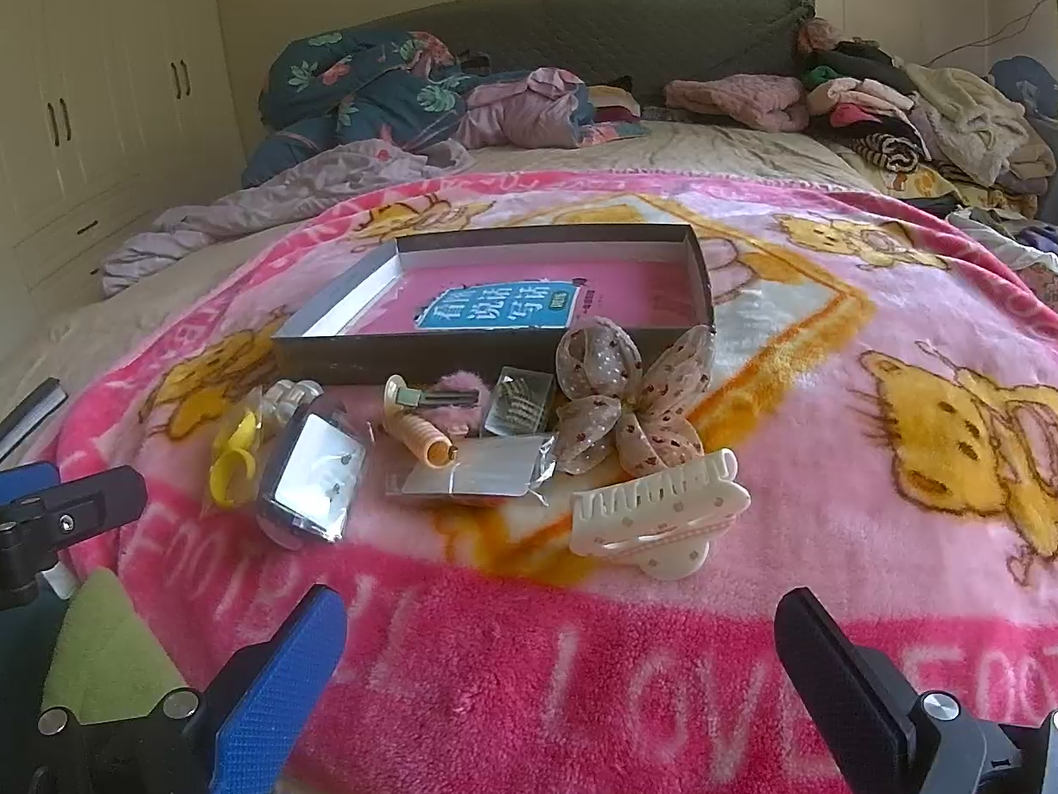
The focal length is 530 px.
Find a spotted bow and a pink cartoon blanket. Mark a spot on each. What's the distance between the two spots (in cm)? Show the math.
Spotted bow: at (630, 410), depth ≈ 27.6 cm
Pink cartoon blanket: at (538, 730), depth ≈ 18.2 cm
Difference in the image plane ≈ 13.5 cm
Depth difference = 27.6 - 18.2 = 9.4 cm
Straight-line distance = √(difference in the image plane² + depth difference²) = √(13.5² + 9.4²) = 16.5 cm
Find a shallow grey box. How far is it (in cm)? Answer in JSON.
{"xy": [313, 347], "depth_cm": 33.5}
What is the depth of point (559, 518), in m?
0.26
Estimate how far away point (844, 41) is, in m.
1.37
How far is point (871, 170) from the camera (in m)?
1.26
